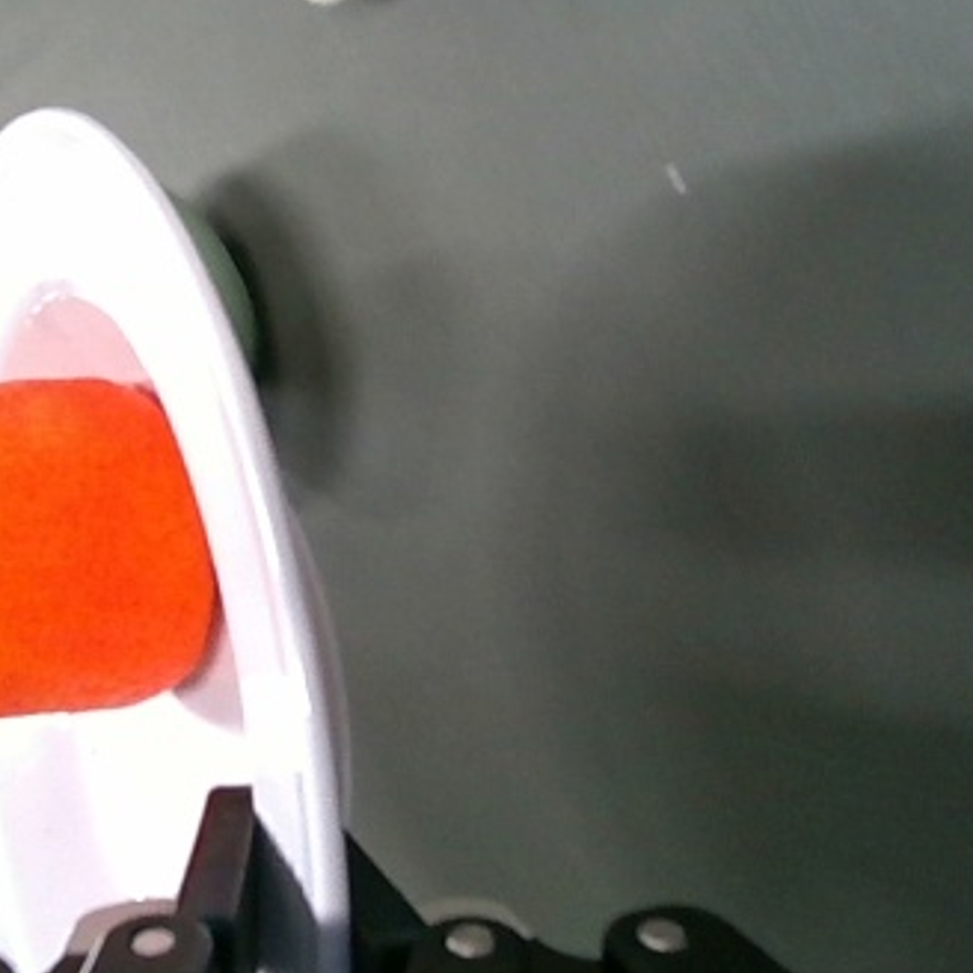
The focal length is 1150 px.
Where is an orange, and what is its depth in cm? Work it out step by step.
Location: (34, 520)
Edge pixels: (14, 384), (63, 710)
Size in pixels = √((63 − 14)² + (710 − 384)²) = 330 px
Real size ≈ 5.9 cm
Distance = focal length × real size ÷ size in pixels = 1150 × 5.9 ÷ 330 = 20.6 cm
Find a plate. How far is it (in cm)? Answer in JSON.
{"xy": [72, 277], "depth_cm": 19.6}
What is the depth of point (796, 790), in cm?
26.4
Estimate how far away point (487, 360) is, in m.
0.327
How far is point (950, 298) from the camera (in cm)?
20.6
